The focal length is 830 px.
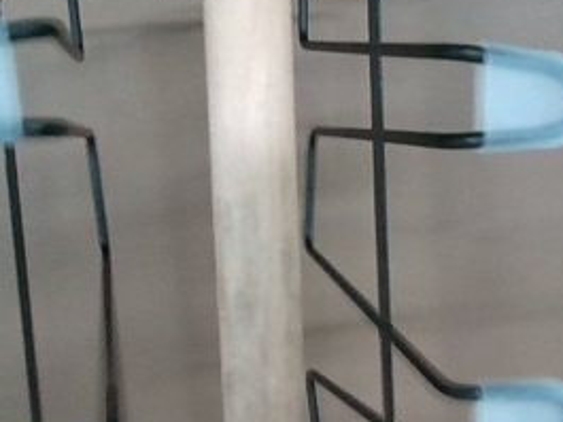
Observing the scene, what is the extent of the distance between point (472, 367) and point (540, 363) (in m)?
0.031

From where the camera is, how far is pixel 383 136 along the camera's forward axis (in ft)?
1.121

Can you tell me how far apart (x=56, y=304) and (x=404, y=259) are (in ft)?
0.512

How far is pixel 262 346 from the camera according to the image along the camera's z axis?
136mm

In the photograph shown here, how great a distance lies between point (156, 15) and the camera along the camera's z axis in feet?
1.145

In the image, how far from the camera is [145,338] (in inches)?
14.63

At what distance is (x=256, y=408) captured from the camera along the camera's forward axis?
13.7 cm

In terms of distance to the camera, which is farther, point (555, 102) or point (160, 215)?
point (160, 215)

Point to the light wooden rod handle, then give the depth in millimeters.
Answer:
[251, 196], 134 millimeters

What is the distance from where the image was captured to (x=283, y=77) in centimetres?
13.5

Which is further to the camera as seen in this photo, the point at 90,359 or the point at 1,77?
the point at 90,359

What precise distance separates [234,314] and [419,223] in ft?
0.750

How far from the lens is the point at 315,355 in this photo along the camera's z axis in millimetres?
368

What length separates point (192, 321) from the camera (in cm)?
36.9

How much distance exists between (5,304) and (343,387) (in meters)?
0.156

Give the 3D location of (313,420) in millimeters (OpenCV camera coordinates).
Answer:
(15, 96, 372)

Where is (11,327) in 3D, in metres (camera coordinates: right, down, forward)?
(-0.121, 0.053, 0.375)

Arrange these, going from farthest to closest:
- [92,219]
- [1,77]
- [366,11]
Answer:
[92,219]
[366,11]
[1,77]
